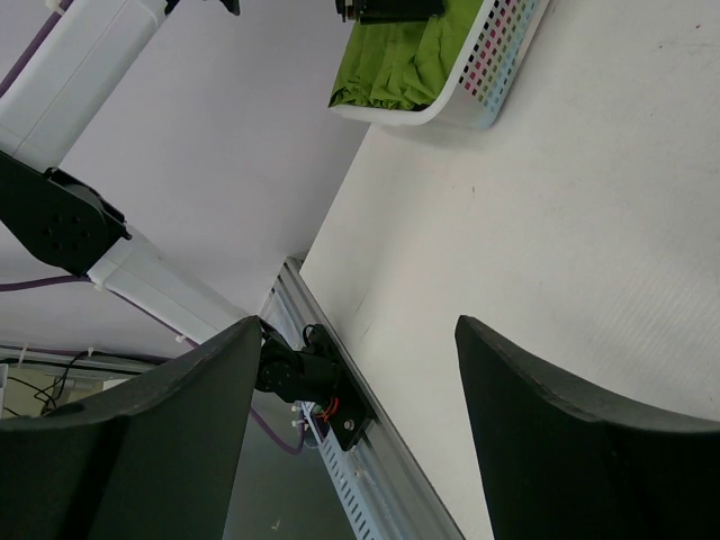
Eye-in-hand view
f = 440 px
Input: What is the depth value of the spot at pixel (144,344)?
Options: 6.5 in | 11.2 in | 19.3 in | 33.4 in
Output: 33.4 in
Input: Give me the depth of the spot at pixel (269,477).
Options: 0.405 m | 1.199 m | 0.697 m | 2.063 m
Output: 0.697 m
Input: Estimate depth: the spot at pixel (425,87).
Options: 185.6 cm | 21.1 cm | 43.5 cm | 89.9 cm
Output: 43.5 cm
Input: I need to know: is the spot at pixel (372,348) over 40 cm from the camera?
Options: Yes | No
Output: Yes
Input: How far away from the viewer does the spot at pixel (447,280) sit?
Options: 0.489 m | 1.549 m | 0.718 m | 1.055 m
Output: 0.489 m
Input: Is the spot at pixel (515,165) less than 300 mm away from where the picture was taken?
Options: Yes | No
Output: No
